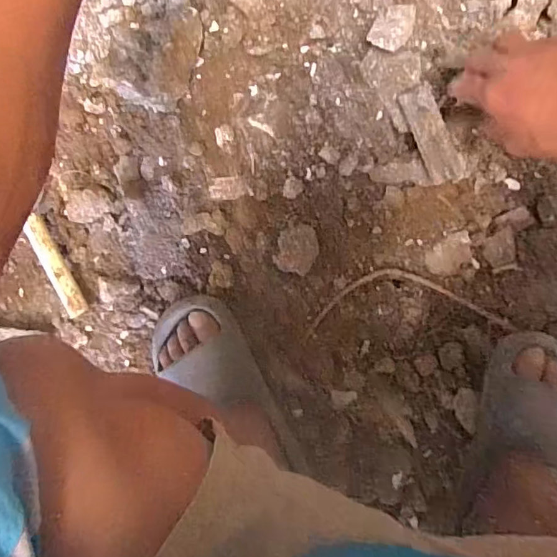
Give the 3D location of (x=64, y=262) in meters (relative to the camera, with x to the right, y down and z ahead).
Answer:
(-0.276, -0.021, 0.612)

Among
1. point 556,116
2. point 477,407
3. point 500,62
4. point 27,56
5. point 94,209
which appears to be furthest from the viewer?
point 477,407

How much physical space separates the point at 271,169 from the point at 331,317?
0.690ft

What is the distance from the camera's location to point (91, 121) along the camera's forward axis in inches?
23.86

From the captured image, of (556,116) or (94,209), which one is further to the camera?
(94,209)

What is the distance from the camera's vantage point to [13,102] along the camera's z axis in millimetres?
216

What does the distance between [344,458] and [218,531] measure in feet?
1.38

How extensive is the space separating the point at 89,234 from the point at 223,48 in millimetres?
290

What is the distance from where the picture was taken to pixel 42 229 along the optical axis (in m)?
0.59

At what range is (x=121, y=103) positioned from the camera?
59.4cm

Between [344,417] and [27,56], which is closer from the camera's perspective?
[27,56]

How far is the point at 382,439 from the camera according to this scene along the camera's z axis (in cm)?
69.0

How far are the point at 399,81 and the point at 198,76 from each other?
0.24m

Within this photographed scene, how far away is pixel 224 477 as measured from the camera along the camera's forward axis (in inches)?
11.94

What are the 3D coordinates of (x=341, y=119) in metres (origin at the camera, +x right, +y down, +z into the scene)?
(0.072, -0.184, 0.567)

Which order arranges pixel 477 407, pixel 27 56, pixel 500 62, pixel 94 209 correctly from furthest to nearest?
pixel 477 407 > pixel 94 209 > pixel 500 62 > pixel 27 56

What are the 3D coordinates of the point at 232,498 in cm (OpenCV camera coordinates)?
(-2.9, 12.5, 30.4)

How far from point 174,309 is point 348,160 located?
11.03 inches

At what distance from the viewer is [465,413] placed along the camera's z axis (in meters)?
0.68

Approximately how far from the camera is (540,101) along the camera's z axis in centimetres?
40.8

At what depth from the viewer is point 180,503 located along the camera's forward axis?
26.5 cm

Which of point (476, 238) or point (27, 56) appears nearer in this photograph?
point (27, 56)

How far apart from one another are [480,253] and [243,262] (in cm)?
30.2
